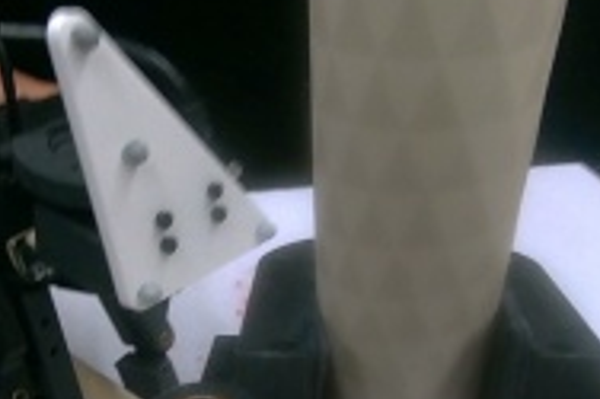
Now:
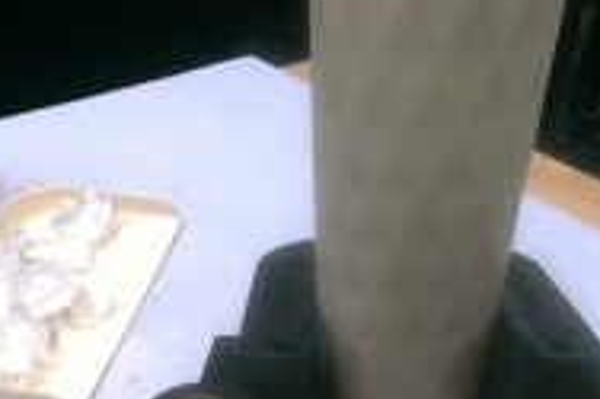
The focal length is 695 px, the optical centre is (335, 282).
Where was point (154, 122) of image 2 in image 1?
hidden
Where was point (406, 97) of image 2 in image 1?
moved
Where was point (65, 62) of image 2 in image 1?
hidden
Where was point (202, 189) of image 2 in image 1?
hidden
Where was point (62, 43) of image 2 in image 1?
hidden
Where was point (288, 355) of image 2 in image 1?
on the gripper
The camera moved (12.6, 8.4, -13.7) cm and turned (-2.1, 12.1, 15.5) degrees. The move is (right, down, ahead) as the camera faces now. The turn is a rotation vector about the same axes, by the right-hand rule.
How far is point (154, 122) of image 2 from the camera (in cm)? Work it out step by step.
Match in image 1: hidden, so can't triangulate
Depth ≈ 57.1 cm
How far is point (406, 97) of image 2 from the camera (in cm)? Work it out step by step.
Match in image 1: it moved, so can't triangulate
Depth ≈ 6.7 cm
